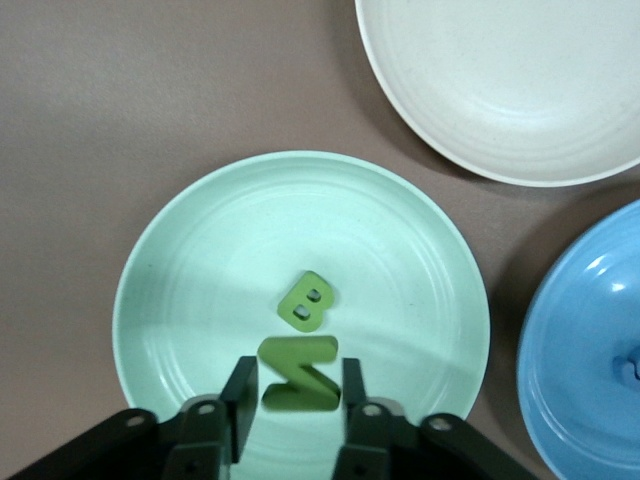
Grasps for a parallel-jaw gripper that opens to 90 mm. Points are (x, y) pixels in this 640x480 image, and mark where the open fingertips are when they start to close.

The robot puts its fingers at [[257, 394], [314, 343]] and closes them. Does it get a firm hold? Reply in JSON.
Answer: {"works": false, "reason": "misses"}

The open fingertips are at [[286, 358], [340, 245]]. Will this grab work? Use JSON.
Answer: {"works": true}

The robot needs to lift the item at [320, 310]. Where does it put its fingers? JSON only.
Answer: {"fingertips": [[275, 275], [340, 327]]}

